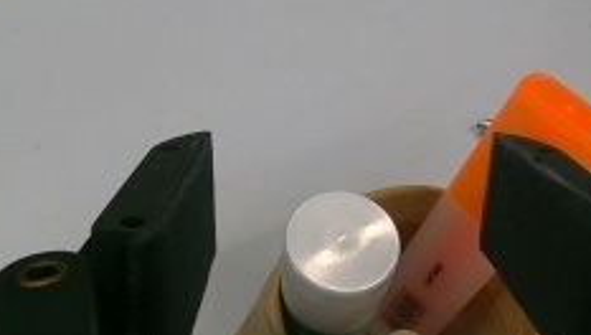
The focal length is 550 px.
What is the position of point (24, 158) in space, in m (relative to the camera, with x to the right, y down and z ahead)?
(-0.118, -0.004, 0.244)

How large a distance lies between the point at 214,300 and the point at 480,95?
17.5cm

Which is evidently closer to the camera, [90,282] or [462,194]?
[90,282]

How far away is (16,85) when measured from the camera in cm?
26.5

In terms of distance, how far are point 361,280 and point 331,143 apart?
153mm

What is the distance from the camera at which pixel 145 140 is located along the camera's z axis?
0.26 meters

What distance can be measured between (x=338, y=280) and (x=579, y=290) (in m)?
0.05

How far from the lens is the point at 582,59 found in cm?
31.4

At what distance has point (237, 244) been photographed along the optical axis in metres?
0.23

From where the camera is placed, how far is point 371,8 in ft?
1.04

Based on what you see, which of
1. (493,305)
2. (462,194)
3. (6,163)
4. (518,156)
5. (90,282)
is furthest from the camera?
(6,163)

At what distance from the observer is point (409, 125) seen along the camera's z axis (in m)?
0.28

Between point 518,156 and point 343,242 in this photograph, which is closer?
point 518,156

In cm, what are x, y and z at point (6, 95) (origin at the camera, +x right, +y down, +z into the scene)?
(-13.5, -3.4, 26.1)

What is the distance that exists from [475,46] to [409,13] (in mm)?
43

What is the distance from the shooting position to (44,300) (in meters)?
0.07

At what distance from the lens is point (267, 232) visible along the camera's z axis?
23.7cm

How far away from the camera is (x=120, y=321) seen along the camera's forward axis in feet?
0.25

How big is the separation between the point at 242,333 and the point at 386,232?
3.21 inches

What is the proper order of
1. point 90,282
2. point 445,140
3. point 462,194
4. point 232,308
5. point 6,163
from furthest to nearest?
point 445,140
point 6,163
point 232,308
point 462,194
point 90,282

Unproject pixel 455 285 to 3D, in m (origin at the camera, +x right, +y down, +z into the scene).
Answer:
(0.046, 0.034, 0.158)

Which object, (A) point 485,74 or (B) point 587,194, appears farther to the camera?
(A) point 485,74
